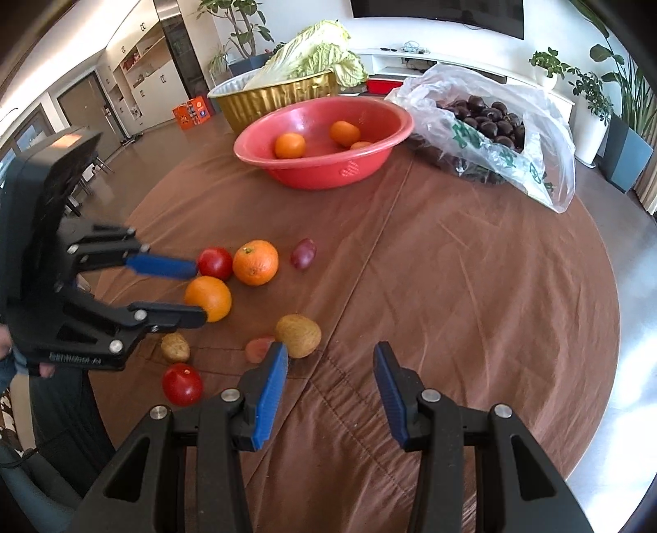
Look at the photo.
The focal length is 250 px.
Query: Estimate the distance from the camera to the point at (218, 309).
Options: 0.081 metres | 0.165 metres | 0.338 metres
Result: 0.165 metres
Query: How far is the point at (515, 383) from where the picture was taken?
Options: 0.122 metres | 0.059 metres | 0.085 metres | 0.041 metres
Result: 0.122 metres
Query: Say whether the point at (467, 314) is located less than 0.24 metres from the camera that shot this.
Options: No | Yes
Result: Yes
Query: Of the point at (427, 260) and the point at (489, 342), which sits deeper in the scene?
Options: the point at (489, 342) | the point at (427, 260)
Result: the point at (427, 260)
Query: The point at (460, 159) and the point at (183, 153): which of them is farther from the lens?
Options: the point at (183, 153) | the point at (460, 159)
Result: the point at (183, 153)
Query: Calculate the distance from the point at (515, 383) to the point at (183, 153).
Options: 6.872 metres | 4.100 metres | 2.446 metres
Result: 2.446 metres
